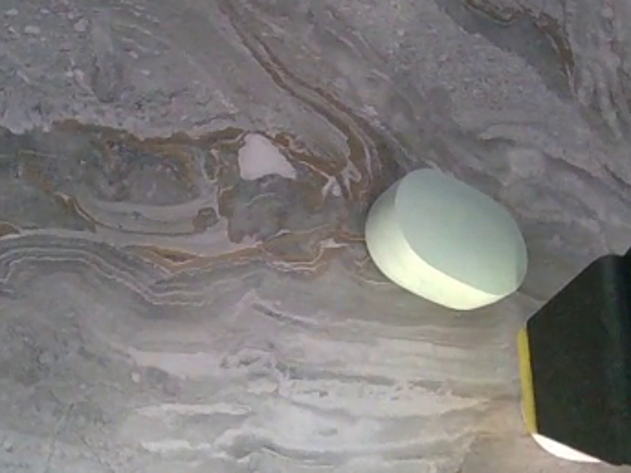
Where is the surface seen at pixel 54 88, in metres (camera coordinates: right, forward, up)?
(-0.080, 0.223, 0.045)

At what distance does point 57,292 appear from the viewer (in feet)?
0.651

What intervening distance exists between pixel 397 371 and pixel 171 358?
0.080 m

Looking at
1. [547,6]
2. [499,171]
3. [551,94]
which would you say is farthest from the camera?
[547,6]

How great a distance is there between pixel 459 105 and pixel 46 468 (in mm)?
221

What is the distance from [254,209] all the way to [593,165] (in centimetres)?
18.8

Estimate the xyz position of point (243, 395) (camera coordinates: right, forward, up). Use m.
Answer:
(-0.022, 0.214, -0.048)

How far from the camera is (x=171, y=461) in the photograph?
0.195 metres

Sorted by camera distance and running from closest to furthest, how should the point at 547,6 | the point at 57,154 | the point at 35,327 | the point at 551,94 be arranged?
1. the point at 35,327
2. the point at 57,154
3. the point at 551,94
4. the point at 547,6

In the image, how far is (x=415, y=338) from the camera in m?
0.254

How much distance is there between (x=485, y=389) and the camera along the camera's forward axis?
261 millimetres

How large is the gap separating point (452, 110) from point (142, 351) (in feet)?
0.573

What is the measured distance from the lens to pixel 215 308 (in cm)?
22.0

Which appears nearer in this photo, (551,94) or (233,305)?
(233,305)

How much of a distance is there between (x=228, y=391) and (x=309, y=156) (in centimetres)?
9.3

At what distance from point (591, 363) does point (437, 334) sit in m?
0.065

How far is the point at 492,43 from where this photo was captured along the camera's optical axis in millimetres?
344

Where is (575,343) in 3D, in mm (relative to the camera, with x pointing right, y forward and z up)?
(78, 213, -32)

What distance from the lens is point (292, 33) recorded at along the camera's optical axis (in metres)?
0.282

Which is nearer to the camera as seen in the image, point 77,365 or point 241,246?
point 77,365

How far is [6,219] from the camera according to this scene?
0.199m

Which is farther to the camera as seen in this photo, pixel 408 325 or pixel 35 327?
pixel 408 325

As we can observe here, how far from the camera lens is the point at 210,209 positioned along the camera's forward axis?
0.233m
